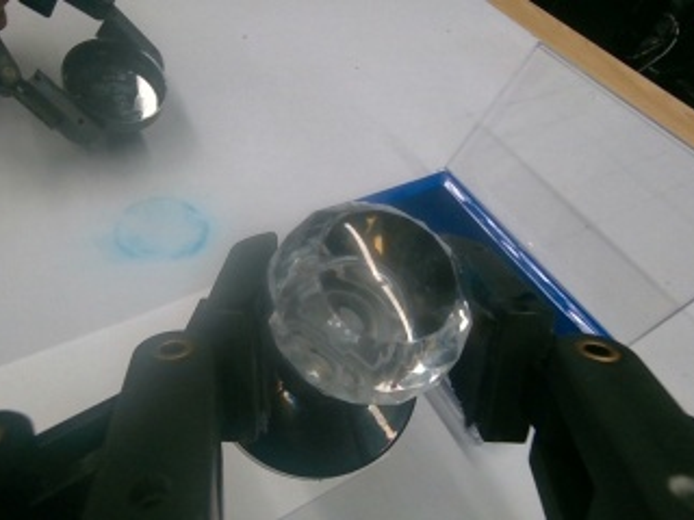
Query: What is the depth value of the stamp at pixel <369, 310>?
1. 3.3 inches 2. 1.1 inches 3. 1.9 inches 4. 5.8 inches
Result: 1.
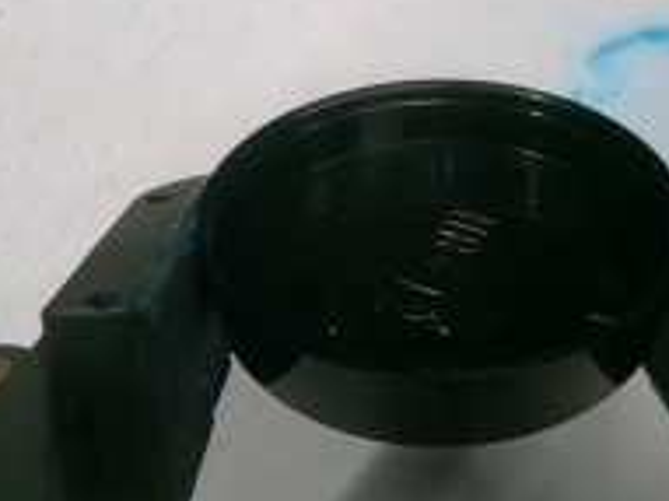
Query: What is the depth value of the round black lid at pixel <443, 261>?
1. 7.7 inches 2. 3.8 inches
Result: 2.
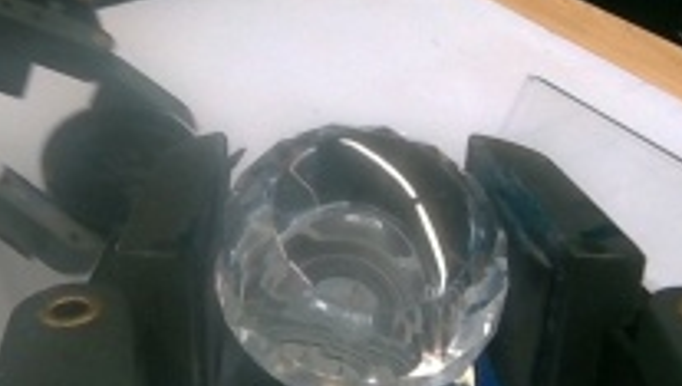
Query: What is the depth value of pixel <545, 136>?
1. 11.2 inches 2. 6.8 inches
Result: 1.
